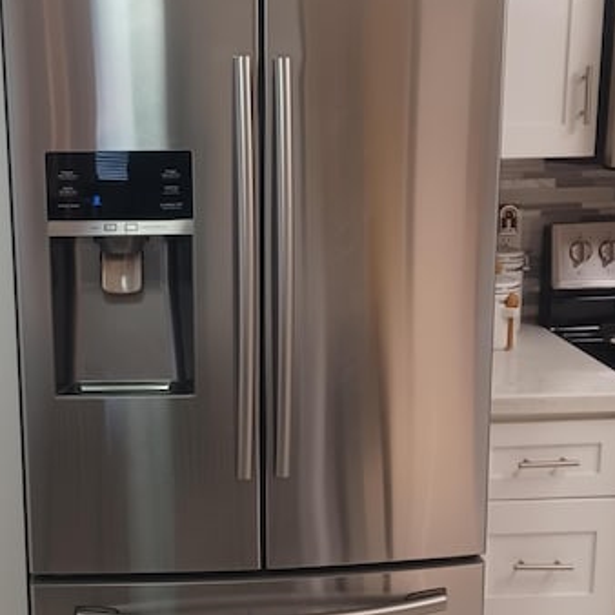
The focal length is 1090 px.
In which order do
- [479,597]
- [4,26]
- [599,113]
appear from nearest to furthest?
1. [4,26]
2. [479,597]
3. [599,113]

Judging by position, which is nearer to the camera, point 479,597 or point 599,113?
point 479,597

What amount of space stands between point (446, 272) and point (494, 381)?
1.56 feet

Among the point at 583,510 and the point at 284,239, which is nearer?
the point at 284,239

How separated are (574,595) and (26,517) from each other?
1.17 metres

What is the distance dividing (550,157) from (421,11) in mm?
811

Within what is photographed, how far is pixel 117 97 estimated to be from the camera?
5.95 ft

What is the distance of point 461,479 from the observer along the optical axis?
2.05 metres

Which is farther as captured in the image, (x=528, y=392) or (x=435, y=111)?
(x=528, y=392)

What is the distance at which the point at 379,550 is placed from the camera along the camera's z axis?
6.66 ft

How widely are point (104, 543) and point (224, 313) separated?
0.47 metres

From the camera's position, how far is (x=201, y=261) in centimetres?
187

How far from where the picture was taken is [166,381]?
1.94m

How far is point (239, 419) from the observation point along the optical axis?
75.5 inches

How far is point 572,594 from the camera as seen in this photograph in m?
2.36

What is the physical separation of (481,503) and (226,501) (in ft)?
1.60

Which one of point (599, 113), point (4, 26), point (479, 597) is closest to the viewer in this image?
point (4, 26)

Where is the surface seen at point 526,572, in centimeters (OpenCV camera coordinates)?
(47, 57, 235)

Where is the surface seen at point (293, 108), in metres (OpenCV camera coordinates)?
(-0.02, -0.34, 1.85)

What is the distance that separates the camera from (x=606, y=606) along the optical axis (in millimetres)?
2369

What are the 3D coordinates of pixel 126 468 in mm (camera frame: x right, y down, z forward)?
(-324, 288, 1919)

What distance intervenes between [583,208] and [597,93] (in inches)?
16.2

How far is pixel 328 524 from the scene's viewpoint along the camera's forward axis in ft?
6.55
